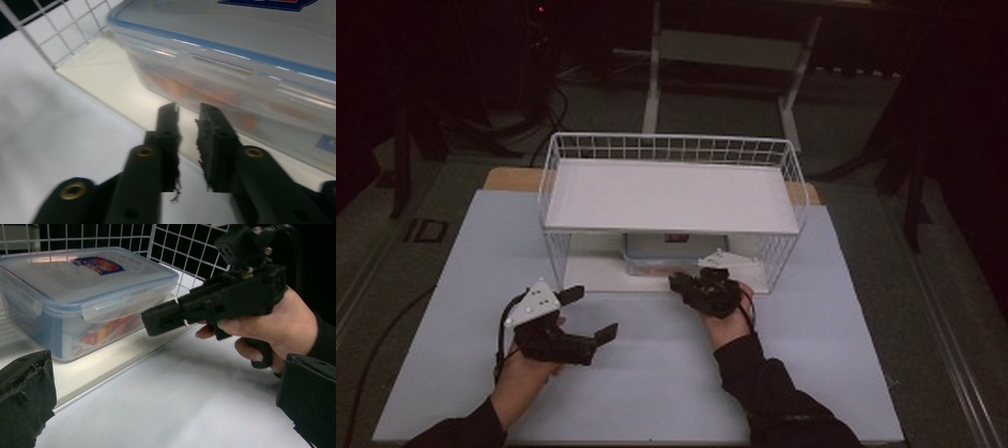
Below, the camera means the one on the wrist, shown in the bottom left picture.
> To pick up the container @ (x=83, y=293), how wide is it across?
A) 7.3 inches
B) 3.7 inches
A) 7.3 inches
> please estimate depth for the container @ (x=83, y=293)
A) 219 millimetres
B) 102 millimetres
A) 219 millimetres
